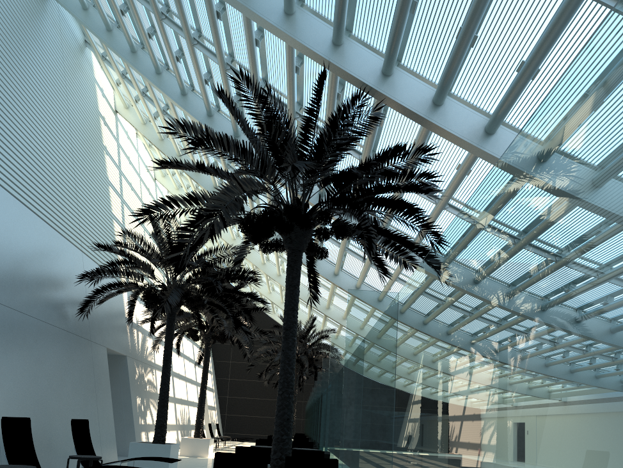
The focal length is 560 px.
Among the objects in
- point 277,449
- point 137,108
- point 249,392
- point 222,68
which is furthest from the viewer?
point 249,392

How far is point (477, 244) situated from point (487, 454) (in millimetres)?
1126

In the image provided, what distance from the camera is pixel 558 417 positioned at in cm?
187

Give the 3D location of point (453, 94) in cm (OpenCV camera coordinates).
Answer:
(232, -224, 965)

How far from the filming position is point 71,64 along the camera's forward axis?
18.4m

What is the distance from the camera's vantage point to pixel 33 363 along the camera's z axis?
1126 centimetres

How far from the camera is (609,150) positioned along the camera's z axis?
1.80 m

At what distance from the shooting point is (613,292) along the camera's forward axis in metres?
1.65

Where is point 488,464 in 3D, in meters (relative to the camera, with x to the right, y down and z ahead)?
(0.84, 1.07, 2.48)

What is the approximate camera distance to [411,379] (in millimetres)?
4462

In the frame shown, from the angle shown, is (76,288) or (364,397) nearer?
(364,397)

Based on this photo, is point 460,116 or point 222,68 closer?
point 460,116

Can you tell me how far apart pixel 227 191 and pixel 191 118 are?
30.3ft

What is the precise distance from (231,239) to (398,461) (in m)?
23.7

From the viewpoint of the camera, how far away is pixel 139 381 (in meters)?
18.8

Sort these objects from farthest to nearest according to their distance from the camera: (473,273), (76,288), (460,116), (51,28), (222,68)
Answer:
1. (51,28)
2. (76,288)
3. (222,68)
4. (460,116)
5. (473,273)

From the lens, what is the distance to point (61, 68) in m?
17.3

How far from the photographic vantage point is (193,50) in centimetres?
1365

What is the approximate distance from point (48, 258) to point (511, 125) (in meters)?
10.4

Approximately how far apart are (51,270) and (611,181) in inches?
533

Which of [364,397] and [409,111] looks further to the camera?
[409,111]

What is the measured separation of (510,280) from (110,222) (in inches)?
725

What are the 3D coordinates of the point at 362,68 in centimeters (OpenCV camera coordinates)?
(83, -264, 968)
